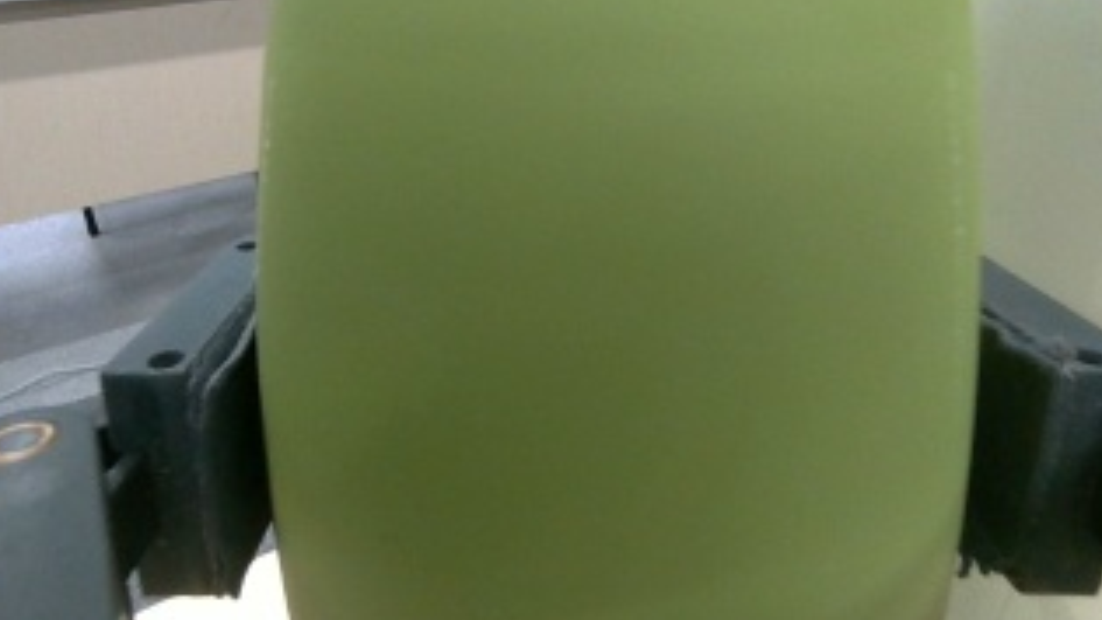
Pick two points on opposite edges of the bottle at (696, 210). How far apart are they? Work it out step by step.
Real span: about 5.9 cm
Endpoints: (260, 210), (977, 210)
Span in pixels = 977 - 260 = 717 px
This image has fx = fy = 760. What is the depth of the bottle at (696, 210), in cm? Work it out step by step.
Distance from the camera = focal length * real span / span in pixels = 760 * 5.9 / 717 = 6.3 cm
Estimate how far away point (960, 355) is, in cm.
6.4
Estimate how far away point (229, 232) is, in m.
1.887
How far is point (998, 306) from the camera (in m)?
0.078
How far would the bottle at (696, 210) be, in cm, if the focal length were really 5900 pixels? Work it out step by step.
Distance from the camera = focal length * real span / span in pixels = 5900 * 5.9 / 717 = 48.5 cm
